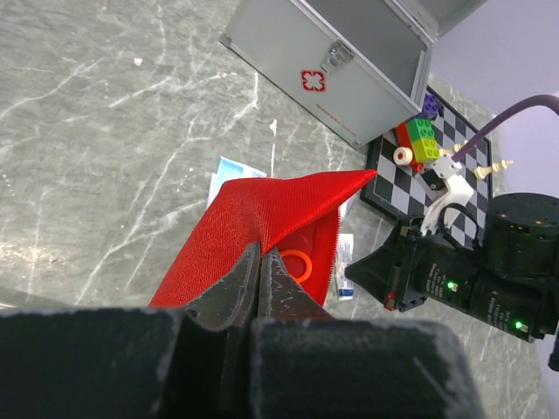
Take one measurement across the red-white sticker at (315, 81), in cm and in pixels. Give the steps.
Real size ≈ 3.2 cm
Endpoints: (301, 81), (325, 81)
Size in pixels = 325 − 301 = 24 px
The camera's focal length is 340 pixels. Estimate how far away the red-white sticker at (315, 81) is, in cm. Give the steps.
Distance from the camera = focal length × real size / size in pixels = 340 × 3.2 / 24 = 45.3 cm
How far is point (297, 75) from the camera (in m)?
0.448
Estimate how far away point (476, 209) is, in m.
0.626
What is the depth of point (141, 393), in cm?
3.0
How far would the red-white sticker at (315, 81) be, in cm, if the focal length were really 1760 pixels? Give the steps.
Distance from the camera = focal length × real size / size in pixels = 1760 × 3.2 / 24 = 234.7 cm
